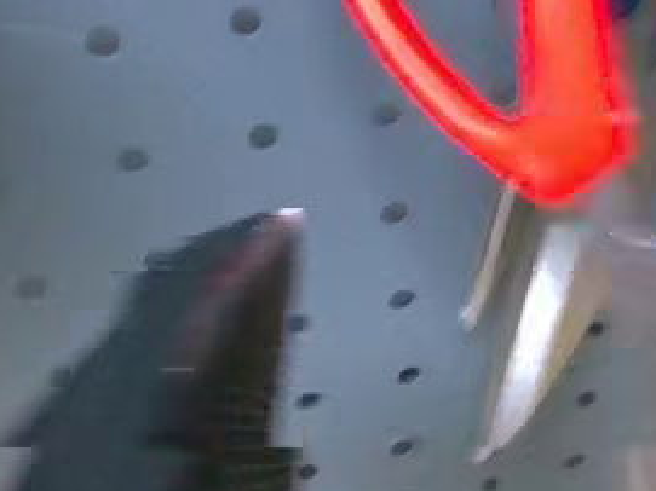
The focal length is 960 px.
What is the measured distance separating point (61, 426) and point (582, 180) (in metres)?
0.06

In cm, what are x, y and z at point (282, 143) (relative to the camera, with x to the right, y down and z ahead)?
(-0.9, -2.1, 19.9)

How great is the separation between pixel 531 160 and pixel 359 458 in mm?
177

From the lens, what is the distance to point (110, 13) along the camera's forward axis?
176 millimetres

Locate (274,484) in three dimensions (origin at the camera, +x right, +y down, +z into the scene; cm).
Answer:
(-0.5, 2.4, 9.9)

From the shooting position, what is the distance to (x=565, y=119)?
0.334ft

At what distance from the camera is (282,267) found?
105 millimetres

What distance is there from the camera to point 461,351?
24.8 cm

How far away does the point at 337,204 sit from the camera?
0.21 meters

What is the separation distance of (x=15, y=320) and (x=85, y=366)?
14.1cm

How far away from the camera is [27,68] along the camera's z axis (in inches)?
7.07

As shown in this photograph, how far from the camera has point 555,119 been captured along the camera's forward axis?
0.10 m

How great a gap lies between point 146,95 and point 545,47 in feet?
0.34

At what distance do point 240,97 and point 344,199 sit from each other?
3.4 centimetres

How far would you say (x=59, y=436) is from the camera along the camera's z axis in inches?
2.99

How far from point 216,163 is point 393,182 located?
0.124 feet

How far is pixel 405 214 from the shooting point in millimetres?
214

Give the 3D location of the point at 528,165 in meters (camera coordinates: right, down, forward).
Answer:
(0.023, -0.009, 0.107)
